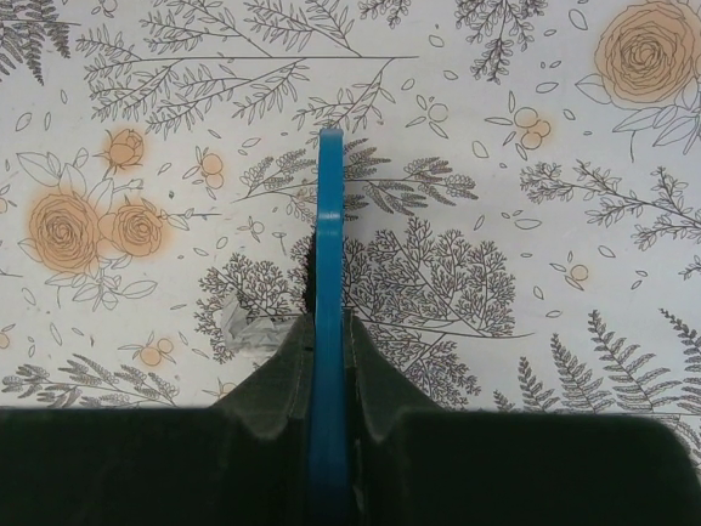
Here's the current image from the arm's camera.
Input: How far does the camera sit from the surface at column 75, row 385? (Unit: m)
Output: 0.257 m
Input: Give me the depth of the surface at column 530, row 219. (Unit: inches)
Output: 8.4 in
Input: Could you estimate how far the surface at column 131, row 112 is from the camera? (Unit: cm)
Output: 22.3 cm
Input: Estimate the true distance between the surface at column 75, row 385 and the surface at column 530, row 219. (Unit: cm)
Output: 25.1 cm
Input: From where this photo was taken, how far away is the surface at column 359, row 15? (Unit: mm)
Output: 204 mm
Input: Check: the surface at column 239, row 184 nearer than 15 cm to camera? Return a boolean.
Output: false
